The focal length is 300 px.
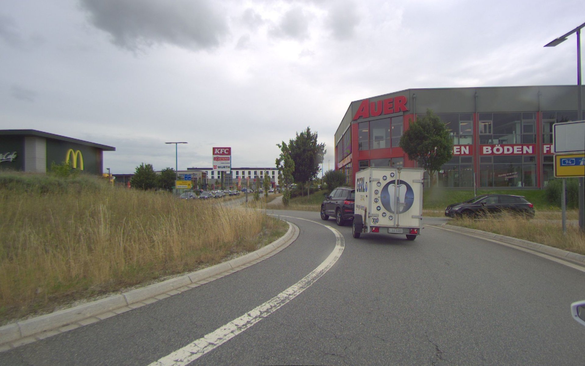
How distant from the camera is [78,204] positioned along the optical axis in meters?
7.83

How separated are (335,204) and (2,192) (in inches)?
411

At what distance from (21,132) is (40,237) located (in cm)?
4527

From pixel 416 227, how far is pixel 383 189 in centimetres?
126

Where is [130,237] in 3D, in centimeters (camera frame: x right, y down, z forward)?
(-365, 112, 669)

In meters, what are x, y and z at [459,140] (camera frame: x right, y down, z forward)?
(18.35, -4.76, 33.30)

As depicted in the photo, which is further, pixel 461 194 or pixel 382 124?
pixel 382 124

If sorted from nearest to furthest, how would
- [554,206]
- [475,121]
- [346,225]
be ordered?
[346,225] → [554,206] → [475,121]

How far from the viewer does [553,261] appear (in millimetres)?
6485

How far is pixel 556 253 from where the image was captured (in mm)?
7228

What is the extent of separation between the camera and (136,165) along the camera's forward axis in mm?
56825

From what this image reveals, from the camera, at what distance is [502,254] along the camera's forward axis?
277 inches

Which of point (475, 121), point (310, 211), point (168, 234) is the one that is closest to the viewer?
point (168, 234)

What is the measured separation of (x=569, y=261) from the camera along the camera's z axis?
21.3ft

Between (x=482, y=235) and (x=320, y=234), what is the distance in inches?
221

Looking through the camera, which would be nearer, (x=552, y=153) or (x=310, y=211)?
(x=552, y=153)

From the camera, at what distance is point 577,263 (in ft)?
20.7

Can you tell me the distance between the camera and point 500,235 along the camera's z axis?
32.7 ft

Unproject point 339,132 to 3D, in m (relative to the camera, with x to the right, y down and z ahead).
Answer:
(7.44, -8.39, 49.96)

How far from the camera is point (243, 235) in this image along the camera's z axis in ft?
26.6

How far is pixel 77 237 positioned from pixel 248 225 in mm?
4182

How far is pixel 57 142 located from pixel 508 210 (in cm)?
5406
